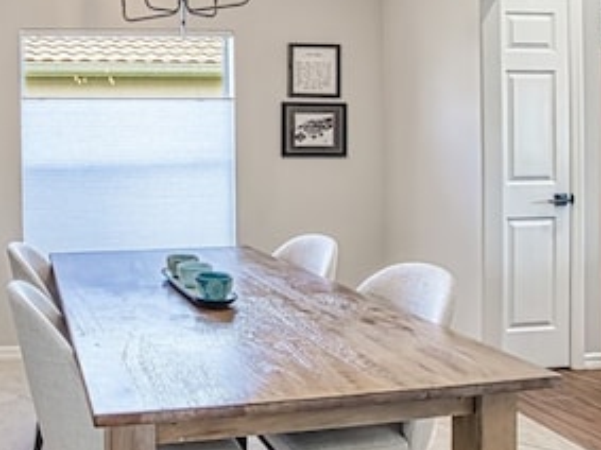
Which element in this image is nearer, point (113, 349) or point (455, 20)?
point (113, 349)

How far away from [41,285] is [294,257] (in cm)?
127

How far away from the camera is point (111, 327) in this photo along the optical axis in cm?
198

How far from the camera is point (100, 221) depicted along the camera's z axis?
4.34 m

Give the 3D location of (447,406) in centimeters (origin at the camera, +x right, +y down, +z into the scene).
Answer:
(32, 41, 179)

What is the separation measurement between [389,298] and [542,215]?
1.99 metres

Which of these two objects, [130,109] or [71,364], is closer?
[71,364]

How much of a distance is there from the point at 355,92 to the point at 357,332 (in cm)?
295

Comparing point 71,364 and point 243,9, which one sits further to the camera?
point 243,9

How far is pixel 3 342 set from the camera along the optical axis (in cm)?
417

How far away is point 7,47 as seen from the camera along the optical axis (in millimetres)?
3973

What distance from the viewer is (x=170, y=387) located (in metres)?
1.55

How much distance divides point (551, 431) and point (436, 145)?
159 centimetres

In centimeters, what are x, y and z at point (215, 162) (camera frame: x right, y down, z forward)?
(-55, -40, 455)

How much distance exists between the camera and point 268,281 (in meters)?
2.74

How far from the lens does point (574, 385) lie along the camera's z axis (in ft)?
13.9

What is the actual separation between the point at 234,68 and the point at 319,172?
88 centimetres

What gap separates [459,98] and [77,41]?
7.43ft

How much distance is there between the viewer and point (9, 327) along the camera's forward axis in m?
4.17

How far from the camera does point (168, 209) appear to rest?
14.7ft

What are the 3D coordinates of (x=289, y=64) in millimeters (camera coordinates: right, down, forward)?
(-72, -1038, 4581)
